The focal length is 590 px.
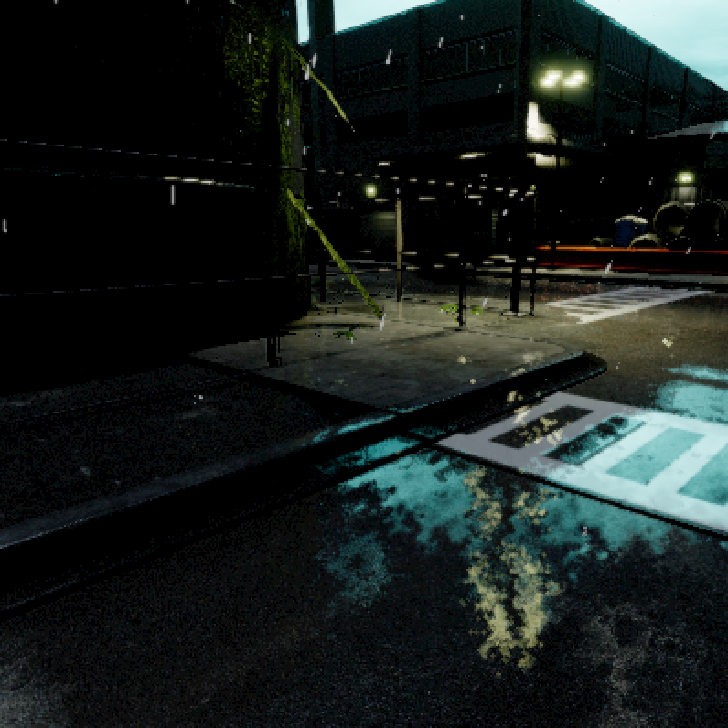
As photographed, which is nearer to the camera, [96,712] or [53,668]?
[96,712]

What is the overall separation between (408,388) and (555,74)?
27.5m

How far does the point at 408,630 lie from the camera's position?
3460 millimetres

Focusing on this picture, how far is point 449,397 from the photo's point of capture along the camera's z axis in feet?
23.8

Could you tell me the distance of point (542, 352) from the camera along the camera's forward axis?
992 cm

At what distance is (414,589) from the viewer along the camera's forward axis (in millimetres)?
3852

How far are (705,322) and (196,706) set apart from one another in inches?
600

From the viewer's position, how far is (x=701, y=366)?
970cm

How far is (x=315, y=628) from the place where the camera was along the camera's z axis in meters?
3.54

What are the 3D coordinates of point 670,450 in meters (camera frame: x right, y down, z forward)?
(3.36, 0.95, 6.00)

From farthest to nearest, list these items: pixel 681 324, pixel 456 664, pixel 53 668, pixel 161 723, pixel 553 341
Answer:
pixel 681 324 → pixel 553 341 → pixel 53 668 → pixel 456 664 → pixel 161 723

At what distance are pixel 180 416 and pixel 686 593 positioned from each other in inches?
230

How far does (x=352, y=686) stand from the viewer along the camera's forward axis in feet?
10.0

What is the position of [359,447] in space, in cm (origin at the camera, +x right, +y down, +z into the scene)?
(-1, 90, 625)

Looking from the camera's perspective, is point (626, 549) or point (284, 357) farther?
point (284, 357)

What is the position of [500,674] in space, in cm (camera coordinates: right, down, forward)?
(75, 169, 305)

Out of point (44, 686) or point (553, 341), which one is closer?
point (44, 686)

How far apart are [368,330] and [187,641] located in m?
9.32

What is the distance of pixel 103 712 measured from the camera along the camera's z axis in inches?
120

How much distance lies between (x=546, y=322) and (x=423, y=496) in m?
9.87

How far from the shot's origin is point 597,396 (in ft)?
26.7

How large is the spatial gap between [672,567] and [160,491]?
3958 millimetres

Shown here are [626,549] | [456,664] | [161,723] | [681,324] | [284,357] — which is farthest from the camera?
[681,324]
